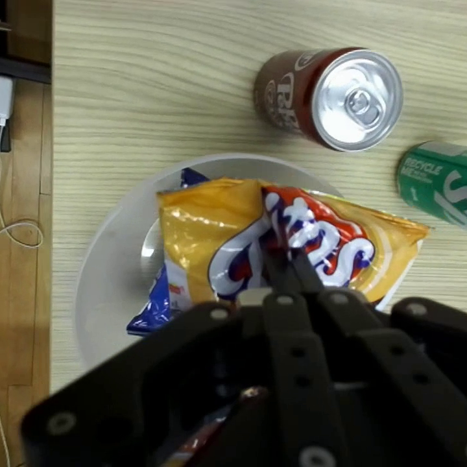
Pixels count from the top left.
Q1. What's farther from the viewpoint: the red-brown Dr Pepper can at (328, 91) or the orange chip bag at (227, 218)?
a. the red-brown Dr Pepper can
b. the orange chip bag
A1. a.

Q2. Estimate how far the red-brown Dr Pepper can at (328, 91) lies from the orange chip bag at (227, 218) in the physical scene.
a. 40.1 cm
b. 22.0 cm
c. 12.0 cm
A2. c.

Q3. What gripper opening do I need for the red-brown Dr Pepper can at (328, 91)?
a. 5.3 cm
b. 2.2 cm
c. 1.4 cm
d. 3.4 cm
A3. a.

